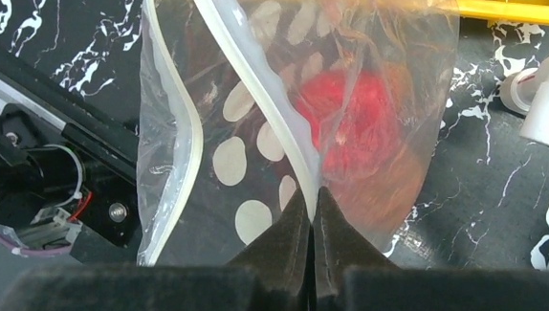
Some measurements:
Distance, the surface at column 20, row 255 to the surface at column 47, row 224 (millimeters)?
Approx. 66 millimeters.
farther from camera: the surface at column 3, row 178 than the surface at column 538, row 110? (yes/no)
Yes.
Does the surface at column 10, row 81 appear deeper in the image than the surface at column 365, row 258? (yes/no)
Yes.
Depth check: is the surface at column 20, row 255 in front of the surface at column 440, row 163 from the camera's point of view? (yes/no)
No.
Depth of the surface at column 47, row 224 from the viewer (millimeters)?
Approx. 471 millimeters.
